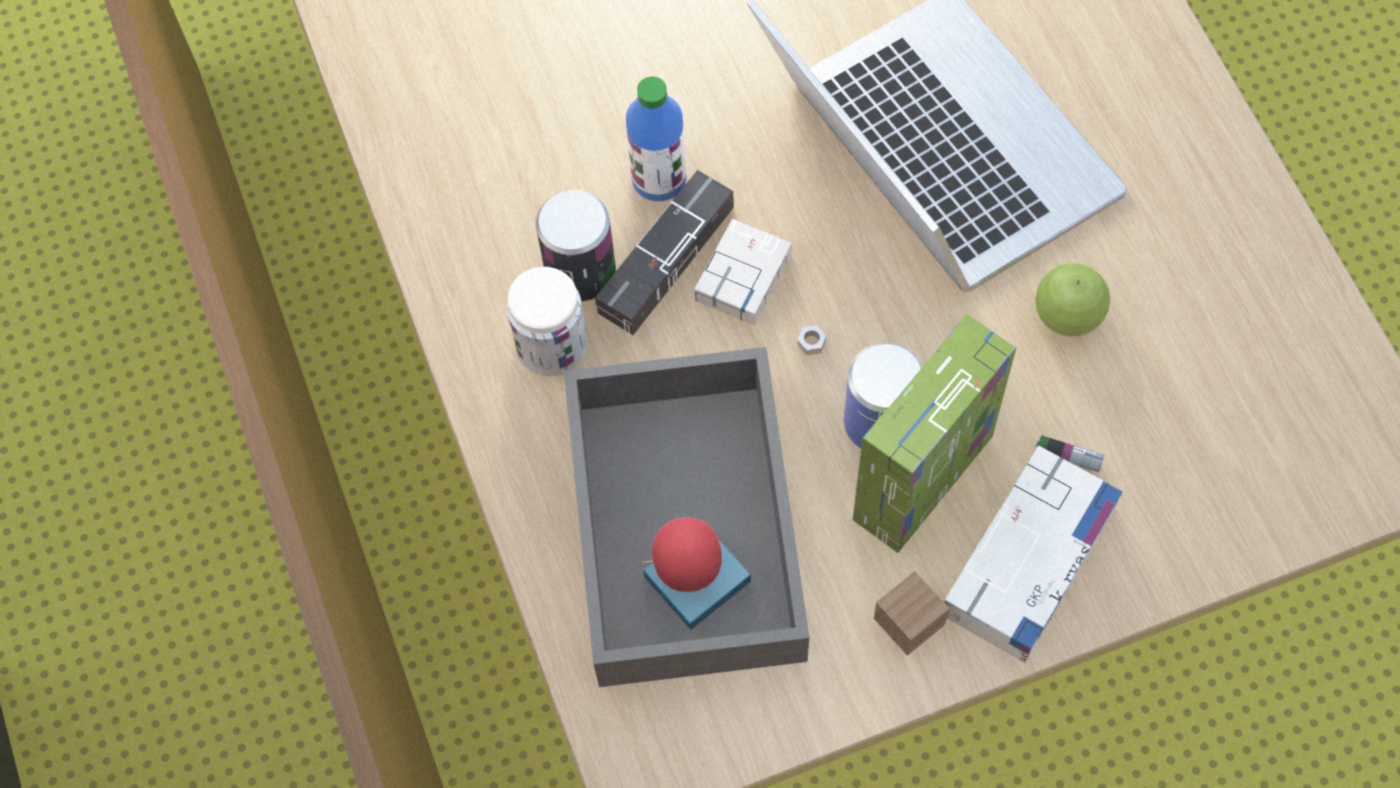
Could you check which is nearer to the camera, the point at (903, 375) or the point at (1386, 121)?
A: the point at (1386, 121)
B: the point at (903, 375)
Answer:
B: the point at (903, 375)
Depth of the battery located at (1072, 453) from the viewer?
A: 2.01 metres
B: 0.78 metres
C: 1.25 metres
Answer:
A: 2.01 metres
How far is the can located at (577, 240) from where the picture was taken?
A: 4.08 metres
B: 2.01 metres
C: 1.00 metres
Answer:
B: 2.01 metres
